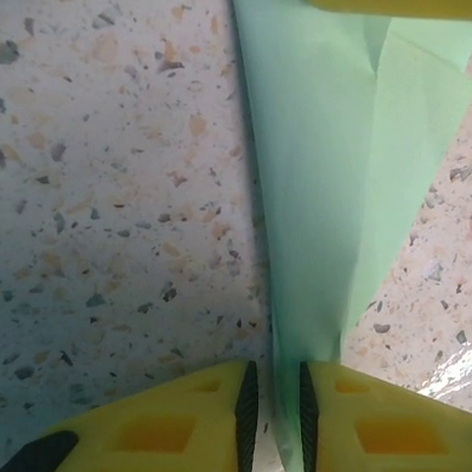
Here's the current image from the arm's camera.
| Up/down to aim the jaws at the pale green paper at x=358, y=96 (camera frame) | up |
| lateral move to align with the pale green paper (cm) | right 1.5 |
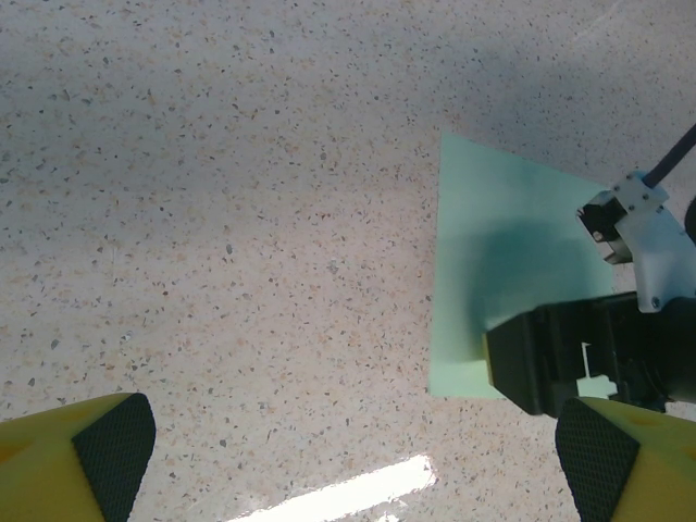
| Up/down to aim the jaws at the bright light glare at x=337, y=500 (camera frame) | down |
| lateral move to align with the bright light glare at x=337, y=500 (cm) | left 0.9 |
